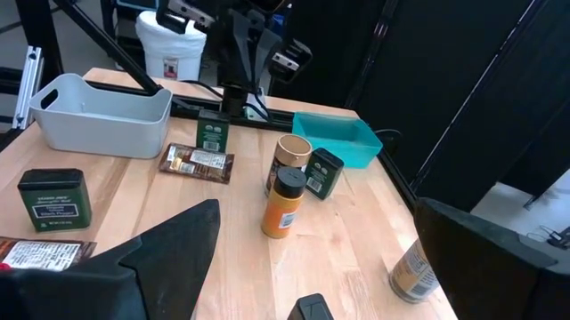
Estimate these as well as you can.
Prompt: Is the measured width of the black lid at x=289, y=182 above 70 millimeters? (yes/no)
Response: no

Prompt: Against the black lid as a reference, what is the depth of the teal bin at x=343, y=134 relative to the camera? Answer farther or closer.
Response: farther

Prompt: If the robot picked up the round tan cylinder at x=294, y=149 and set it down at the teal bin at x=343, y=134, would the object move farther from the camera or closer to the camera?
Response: farther

